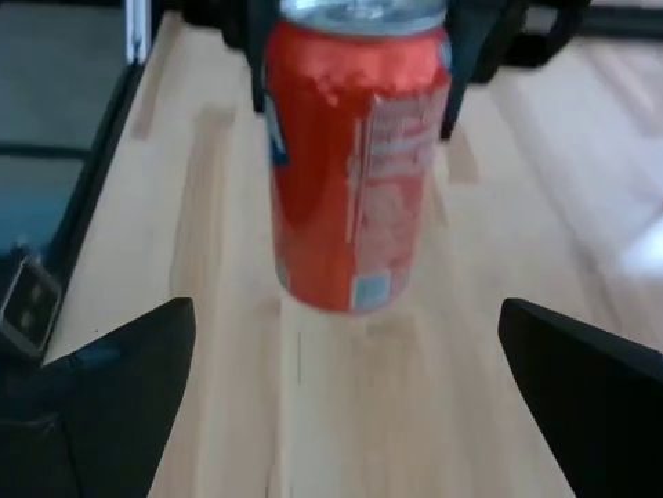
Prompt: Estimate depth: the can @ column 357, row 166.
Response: About 5.9 in.

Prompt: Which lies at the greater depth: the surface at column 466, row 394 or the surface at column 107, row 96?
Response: The surface at column 107, row 96.

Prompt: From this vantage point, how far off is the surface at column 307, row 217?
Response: About 6.7 in.

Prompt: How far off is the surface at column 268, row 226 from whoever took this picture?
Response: About 13.4 in.

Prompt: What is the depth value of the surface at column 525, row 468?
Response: About 10.0 in.

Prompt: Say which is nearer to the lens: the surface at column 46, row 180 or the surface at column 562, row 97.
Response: The surface at column 46, row 180.

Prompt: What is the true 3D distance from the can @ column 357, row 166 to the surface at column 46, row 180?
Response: About 12.0 in.

